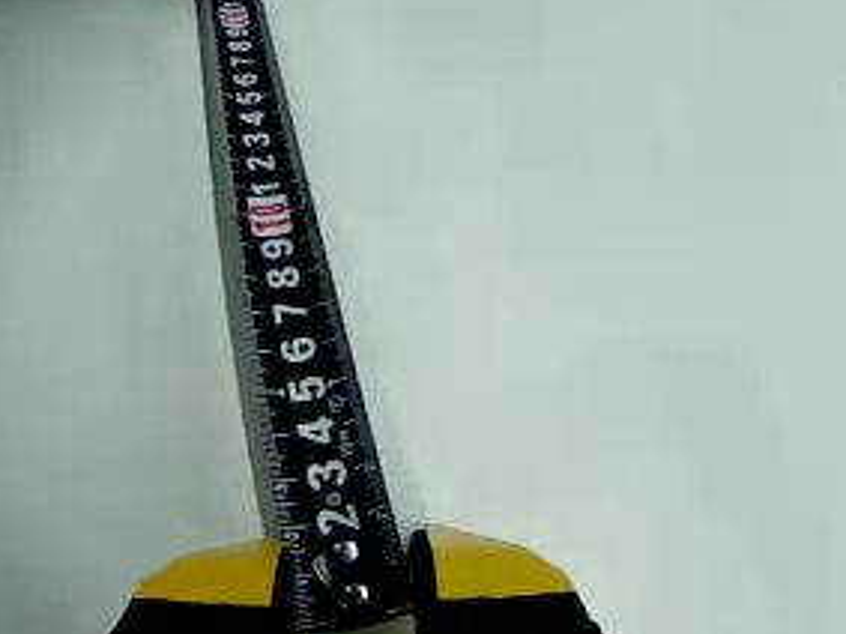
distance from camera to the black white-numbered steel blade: 0.13 m.
